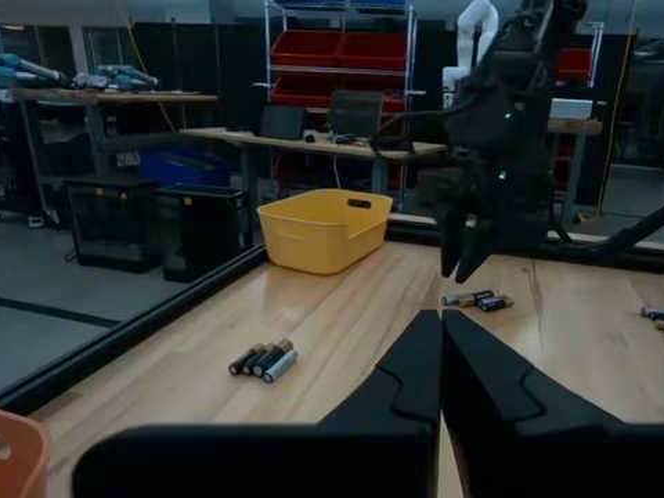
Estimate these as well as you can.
the thick black-and-copper battery seen at x=284, y=346 in-plane fingertip correction: Left by 5 in, down by 7 in
the thick black-and-copper battery seen at x=284, y=346 approach depth from the gripper tips: 11 in
